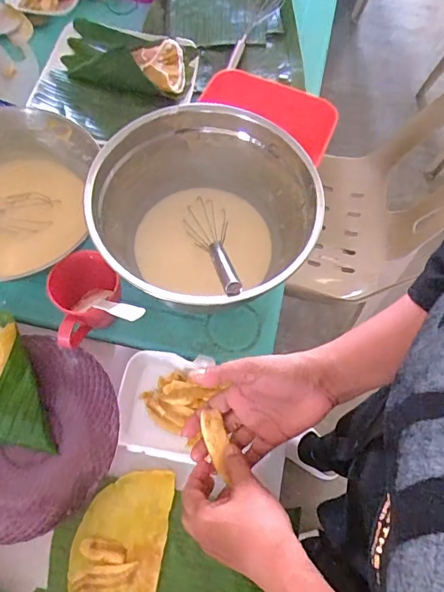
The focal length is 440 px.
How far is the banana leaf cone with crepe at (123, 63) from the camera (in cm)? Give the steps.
Edge pixels: (62, 56), (185, 83)
Actual size ≈ 20.2 cm
Apparent size = √((185 - 62)² + (83 - 56)²) = 126 px
Distance = focal length × actual size / apparent size = 440 × 20.2 / 126 = 70.5 cm
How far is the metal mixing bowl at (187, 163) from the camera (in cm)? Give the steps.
Edge pixels: (84, 204), (325, 204)
Actual size ≈ 28.4 cm
Apparent size = 325 - 84 = 241 px
Distance = focal length × actual size / apparent size = 440 × 28.4 / 241 = 51.9 cm
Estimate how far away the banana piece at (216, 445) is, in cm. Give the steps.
Edge pixels: (203, 409), (227, 482)
Actual size ≈ 7.5 cm
Apparent size = √((227 - 203)² + (482 - 409)²) = 77 px
Distance = focal length × actual size / apparent size = 440 × 7.5 / 77 = 42.9 cm
